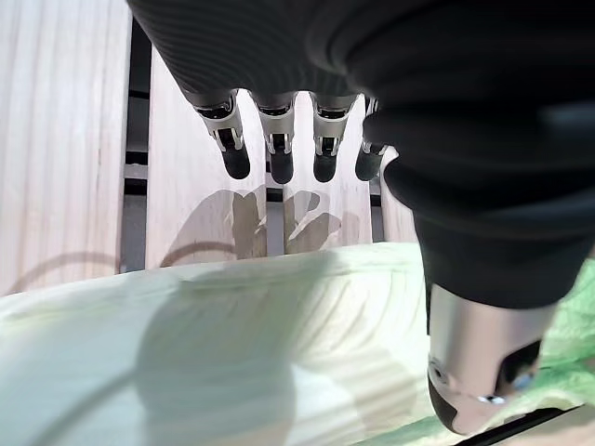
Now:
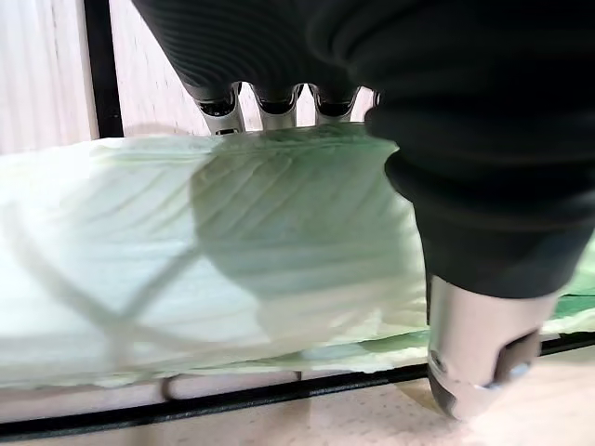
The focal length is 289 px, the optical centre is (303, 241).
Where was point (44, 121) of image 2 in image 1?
[71, 243]
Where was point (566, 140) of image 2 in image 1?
on the gripper
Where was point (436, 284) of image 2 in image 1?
on the gripper
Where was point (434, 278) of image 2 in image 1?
on the gripper
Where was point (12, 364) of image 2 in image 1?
out of view
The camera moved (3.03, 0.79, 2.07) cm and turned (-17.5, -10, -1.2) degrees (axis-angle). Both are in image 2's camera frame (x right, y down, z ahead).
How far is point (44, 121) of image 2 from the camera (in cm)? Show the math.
In image 1: (71, 243)
Lens distortion: small
Corrected for the turn = (71, 243) rotated by (17.5, 10, 1.2) degrees = (137, 153)
Disparity in x = 137 - 44 = 93 px
Pixels from centre = 137 - 303 = -166 px
Depth = (focal length * move right - pixels from centre * move ahead) / disparity = (289 * 3.03 - (-166) * 2.07) / 93 = (875.67 - (-343.62)) / 93 = 1219.29 / 93 = 13.1 cm
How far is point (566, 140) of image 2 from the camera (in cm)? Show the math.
In image 1: it moves with the camera, so can't triangulate
Depth ~ 4.1 cm
